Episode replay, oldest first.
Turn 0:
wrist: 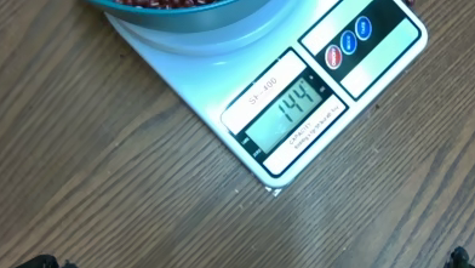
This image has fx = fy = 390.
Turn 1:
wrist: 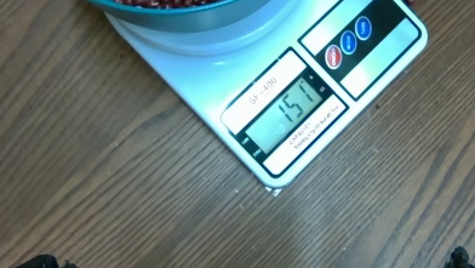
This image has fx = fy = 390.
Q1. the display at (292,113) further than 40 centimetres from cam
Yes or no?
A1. No.

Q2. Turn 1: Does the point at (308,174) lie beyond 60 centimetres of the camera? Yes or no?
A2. No.

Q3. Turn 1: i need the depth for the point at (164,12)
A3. The depth is 17.6 centimetres.

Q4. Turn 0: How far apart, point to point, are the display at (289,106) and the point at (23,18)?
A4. ~20.3 centimetres

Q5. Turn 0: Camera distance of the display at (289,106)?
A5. Roughly 25.3 centimetres from the viewpoint.

